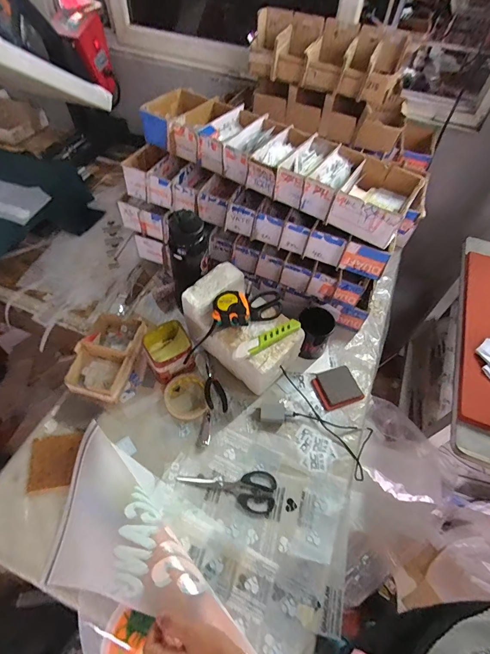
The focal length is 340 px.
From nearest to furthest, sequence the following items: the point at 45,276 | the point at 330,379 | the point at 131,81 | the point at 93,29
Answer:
the point at 330,379
the point at 45,276
the point at 93,29
the point at 131,81

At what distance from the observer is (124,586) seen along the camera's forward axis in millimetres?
503

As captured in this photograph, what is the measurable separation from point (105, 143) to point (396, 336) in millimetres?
1446

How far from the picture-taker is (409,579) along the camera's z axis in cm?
116.4

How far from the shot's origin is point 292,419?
70.6cm

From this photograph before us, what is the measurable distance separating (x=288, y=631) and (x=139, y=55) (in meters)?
1.57

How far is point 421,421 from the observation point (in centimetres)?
123.2

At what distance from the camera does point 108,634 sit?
1.714 feet

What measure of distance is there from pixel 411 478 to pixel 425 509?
78mm

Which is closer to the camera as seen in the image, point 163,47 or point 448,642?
point 448,642

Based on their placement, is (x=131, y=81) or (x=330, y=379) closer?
(x=330, y=379)

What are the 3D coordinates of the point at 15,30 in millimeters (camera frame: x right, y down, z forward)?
(-606, -783, 908)

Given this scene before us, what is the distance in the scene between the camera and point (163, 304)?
853 mm

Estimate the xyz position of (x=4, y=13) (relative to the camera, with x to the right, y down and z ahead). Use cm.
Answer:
(-61.3, -80.1, 87.9)

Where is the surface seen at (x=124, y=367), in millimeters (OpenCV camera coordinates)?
(-246, 83, 699)

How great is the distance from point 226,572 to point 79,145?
1.36 meters

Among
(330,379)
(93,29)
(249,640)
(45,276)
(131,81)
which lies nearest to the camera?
(249,640)

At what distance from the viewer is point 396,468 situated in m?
0.94

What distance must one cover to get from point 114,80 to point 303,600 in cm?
151.9

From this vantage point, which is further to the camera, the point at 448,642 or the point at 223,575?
the point at 223,575

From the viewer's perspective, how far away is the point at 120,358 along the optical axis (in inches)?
28.42

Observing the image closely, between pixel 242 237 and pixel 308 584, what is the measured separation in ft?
2.23

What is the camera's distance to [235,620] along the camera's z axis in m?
0.52
